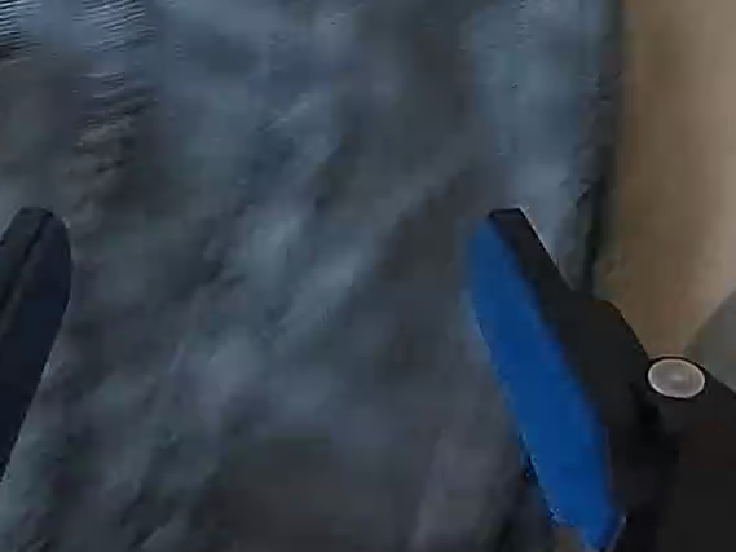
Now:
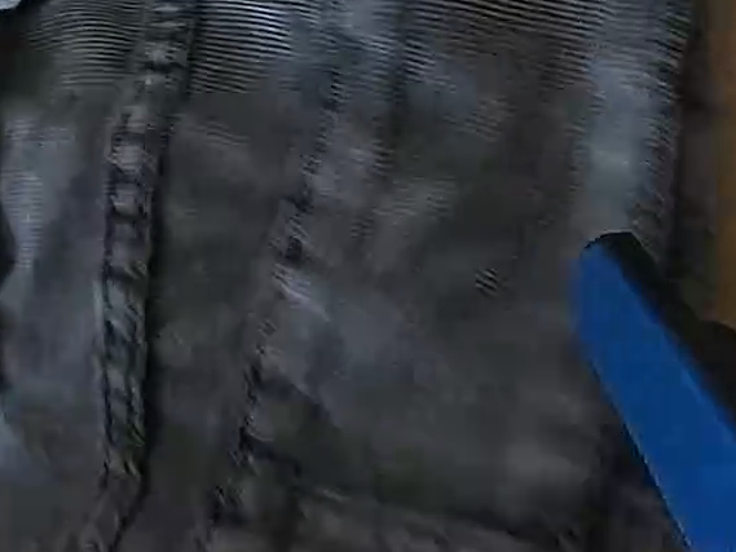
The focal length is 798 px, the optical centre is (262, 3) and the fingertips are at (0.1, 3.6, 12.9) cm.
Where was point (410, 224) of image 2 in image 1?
[332, 309]
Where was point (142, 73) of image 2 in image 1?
[85, 146]
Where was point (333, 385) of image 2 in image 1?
[252, 445]
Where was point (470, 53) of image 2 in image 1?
[398, 159]
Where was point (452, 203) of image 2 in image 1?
[371, 292]
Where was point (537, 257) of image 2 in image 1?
[448, 341]
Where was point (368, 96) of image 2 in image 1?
[300, 189]
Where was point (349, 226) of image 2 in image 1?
[274, 307]
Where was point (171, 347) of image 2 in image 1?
[97, 405]
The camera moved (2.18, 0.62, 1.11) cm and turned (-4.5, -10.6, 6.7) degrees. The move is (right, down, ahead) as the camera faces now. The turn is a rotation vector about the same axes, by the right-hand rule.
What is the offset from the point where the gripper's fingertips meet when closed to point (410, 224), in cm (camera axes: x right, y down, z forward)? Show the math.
In image 1: (332, 309)
Lens distortion: noticeable, but triangulation still works here
Corrected for the turn = (332, 309) rotated by (4.5, 10.6, -6.7) degrees = (513, 230)
Shift in x = 513 - 410 = 103 px
Pixels from centre = 513 - 262 = 251 px
Depth = (focal length * move right - pixels from centre * move ahead) / shift = (798 * 2.18 - 251 * 1.11) / 103 = (1739.64 - 278.61) / 103 = 1461.03 / 103 = 14.2 cm
Right of the camera ~ 2.7 cm
Down from the camera ~ 4.1 cm
From the fingertips = (right, down, depth) - fingertips = (2.7, 4.1, 14.2) - (0.1, 3.6, 12.9) = (2.6, 0.5, 1.3) cm
Between the fingers? maybe
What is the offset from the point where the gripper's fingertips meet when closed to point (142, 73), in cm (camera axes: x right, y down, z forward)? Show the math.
In image 1: (85, 146)
Lens distortion: small
Corrected for the turn = (85, 146) rotated by (4.5, 10.6, -6.7) degrees = (250, 90)
Shift in x = 250 - 142 = 108 px
Pixels from centre = 250 - 262 = -12 px
Depth = (focal length * move right - pixels from centre * move ahead) / shift = (798 * 2.18 - (-12) * 1.11) / 108 = (1739.64 - (-13.32)) / 108 = 1752.96 / 108 = 16.2 cm
Right of the camera = (x - centre x) * depth / focal length = (142 - 262) * 16.2 / 798 = -2.4 cm
Down from the camera = (y - centre y) * depth / focal length = (73 - 3) * 16.2 / 798 = 1.4 cm
From the fingertips = (right, down, depth) - fingertips = (-2.4, 1.4, 16.2) - (0.1, 3.6, 12.9) = (-2.5, -2.2, 3.3) cm
Between the fingers? no
